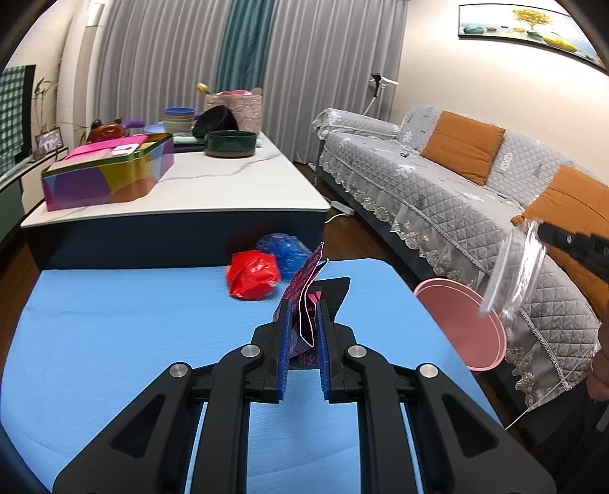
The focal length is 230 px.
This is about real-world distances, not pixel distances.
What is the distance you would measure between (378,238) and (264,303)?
963 mm

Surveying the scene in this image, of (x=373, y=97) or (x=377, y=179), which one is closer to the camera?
(x=377, y=179)

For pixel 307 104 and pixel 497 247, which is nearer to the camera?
pixel 497 247

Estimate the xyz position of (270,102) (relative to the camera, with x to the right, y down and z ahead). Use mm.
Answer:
(-308, -1277, 1763)

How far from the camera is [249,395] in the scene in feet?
0.204

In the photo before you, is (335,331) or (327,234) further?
(327,234)

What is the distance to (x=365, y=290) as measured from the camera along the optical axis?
0.363 m

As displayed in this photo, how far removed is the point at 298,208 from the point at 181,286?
8.07 inches

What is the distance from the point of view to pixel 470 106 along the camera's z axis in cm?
110.9

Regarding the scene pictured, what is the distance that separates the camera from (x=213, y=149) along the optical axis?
52.4 centimetres

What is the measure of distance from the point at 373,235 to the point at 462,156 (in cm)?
73.8

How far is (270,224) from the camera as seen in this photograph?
1.106ft

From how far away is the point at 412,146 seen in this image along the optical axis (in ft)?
5.093

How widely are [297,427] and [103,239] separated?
0.364 meters

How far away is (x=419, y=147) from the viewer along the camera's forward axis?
148.7 centimetres

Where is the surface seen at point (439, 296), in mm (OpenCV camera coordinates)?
(315, 114, 479)

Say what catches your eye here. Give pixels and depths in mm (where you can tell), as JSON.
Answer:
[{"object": "blue bag", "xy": [283, 249], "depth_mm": 333}, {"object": "white-topped counter", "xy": [198, 189], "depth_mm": 347}, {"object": "colourful tin", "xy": [106, 175]}, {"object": "grey sofa", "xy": [456, 198], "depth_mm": 638}, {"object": "red bag", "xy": [251, 274], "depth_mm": 310}, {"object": "bin", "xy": [462, 323], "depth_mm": 465}]

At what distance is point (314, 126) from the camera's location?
5.431 feet
